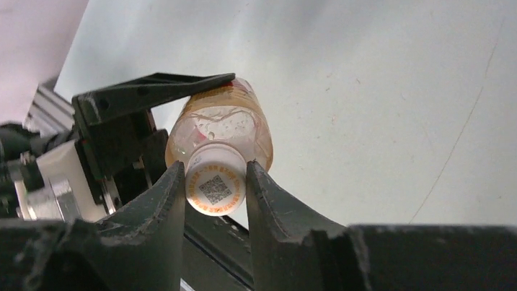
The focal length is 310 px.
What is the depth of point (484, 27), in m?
0.330
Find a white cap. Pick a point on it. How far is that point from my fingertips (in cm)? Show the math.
Where the fingertips would meet: at (216, 169), depth ≈ 14.9 cm
White cap: at (218, 165), depth ≈ 13.8 cm
Forward = object depth - fingertip depth = 13.8 - 14.9 = -1.1 cm
Right of the fingertips ≈ 0.1 cm
Down from the fingertips ≈ -0.3 cm
Distance = √(forward² + right² + down²) = √((-1.1)² + 0.1² + (-0.3)²) = 1.1 cm
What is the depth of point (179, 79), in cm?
25.7
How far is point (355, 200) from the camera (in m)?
0.374
